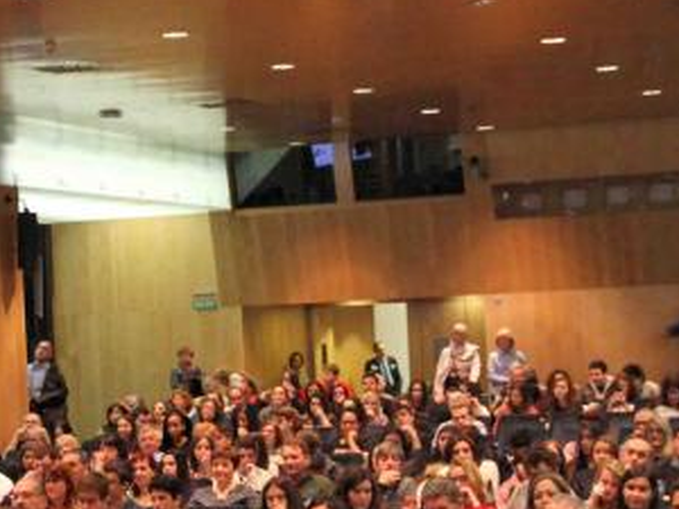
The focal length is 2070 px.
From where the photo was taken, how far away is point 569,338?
2561 cm

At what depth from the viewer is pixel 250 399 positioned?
20284mm

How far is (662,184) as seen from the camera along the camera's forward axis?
24945mm

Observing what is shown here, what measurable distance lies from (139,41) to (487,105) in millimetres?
6953

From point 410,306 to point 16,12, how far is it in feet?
45.1

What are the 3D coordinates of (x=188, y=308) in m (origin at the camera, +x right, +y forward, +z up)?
(-2.04, 27.92, -0.74)

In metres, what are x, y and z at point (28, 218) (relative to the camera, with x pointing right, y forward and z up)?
(-3.25, 21.55, 0.38)

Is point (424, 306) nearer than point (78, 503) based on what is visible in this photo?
No

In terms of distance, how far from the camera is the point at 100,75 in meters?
17.7

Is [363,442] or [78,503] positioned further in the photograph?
[363,442]

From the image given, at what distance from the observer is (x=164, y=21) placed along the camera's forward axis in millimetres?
14713

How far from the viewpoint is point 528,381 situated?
1911 centimetres

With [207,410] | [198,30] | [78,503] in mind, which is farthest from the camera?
[207,410]

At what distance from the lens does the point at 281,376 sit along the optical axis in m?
28.4

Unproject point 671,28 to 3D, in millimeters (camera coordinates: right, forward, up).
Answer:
(2644, 16612, 1804)

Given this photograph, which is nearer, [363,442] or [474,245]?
[363,442]

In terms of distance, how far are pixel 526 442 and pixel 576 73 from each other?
20.7ft

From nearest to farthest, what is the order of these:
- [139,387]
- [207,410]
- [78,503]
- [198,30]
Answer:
[78,503] < [198,30] < [207,410] < [139,387]

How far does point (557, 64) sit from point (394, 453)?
622 cm

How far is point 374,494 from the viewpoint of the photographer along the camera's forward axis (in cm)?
1116

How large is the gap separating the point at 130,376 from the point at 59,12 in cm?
1480

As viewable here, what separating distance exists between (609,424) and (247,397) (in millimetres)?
5132

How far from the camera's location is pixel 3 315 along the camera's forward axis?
68.9 ft
